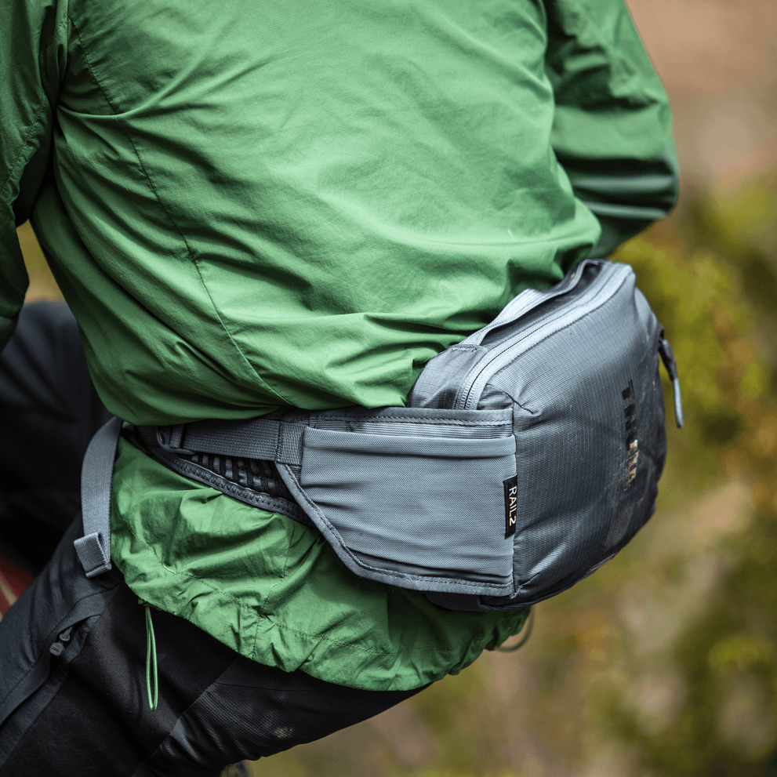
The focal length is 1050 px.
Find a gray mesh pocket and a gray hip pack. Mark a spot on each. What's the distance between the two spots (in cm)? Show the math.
Gray mesh pocket: at (413, 507), depth: about 74.4 cm
Gray hip pack: at (470, 452), depth: about 73.4 cm
Offset in the image plane: about 5.6 cm
Depth offset = 74.4 - 73.4 = 1.0 cm
Straight-line distance = sqrt(offset in the image plane^2 + depth offset^2) = sqrt(5.6^2 + 1.0^2) = 5.7 cm
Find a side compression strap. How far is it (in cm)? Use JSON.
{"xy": [98, 499], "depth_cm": 82.7}
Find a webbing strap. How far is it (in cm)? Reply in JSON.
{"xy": [237, 438], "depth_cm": 78.0}
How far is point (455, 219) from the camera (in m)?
0.79
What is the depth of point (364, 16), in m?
0.75
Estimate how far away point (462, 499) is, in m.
0.74
